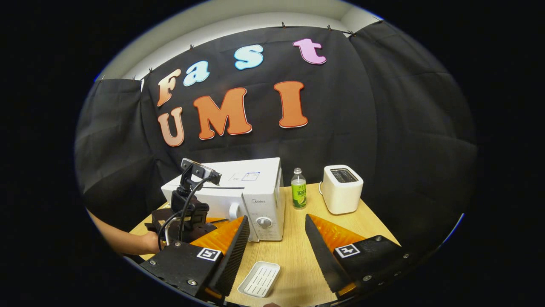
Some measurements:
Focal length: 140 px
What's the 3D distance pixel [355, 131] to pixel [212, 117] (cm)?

Estimated: 86.5 cm.

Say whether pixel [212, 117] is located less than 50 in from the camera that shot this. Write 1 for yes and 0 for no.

1

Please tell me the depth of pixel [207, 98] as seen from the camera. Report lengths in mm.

693 mm or so.

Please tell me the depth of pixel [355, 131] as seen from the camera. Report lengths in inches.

27.7 in or so.

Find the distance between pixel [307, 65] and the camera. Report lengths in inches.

Around 24.3 in.

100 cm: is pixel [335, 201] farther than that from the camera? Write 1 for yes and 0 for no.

0

